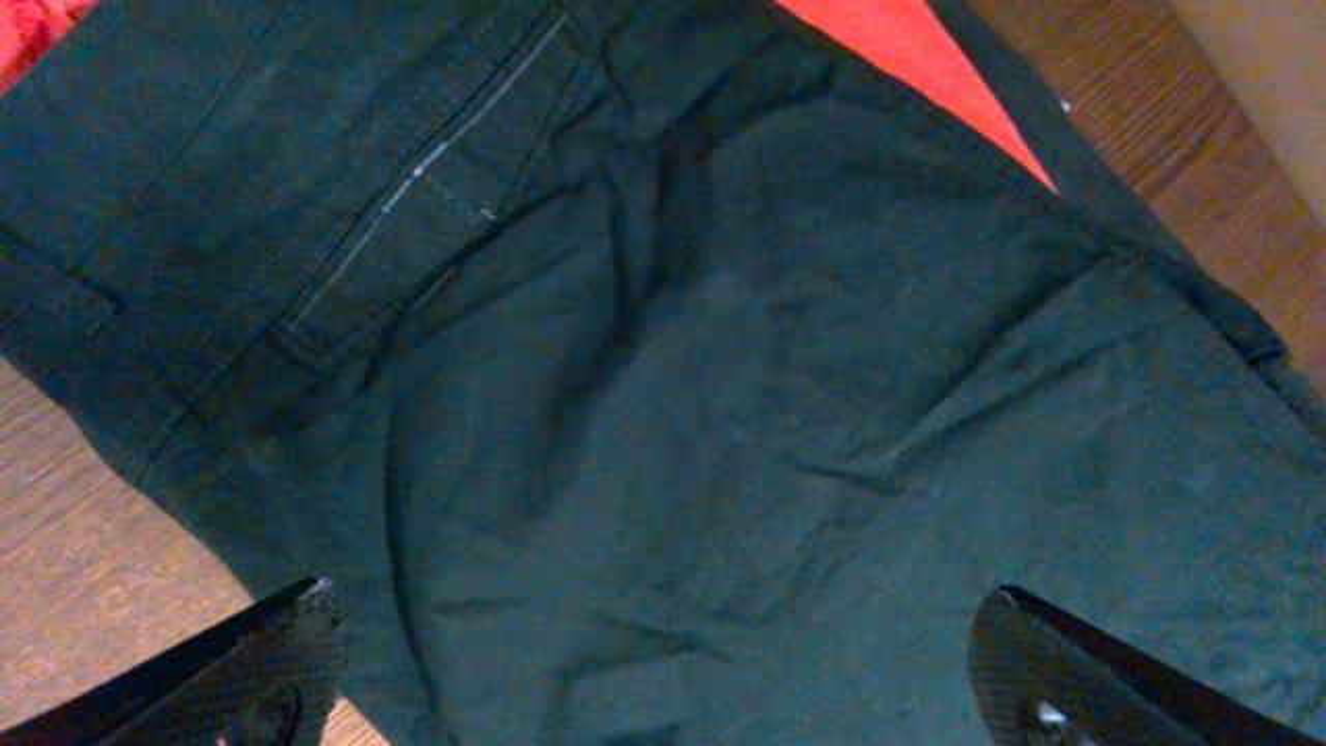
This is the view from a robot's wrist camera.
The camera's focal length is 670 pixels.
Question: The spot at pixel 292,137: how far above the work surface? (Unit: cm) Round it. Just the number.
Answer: 3

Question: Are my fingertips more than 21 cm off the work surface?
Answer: No

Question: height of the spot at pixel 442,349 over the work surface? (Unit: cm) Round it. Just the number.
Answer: 3

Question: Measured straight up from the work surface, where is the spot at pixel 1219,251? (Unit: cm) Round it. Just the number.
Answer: 0

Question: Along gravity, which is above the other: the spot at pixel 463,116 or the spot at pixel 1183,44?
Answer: spot at pixel 463,116

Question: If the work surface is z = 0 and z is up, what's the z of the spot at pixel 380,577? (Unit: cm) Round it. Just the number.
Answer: 3

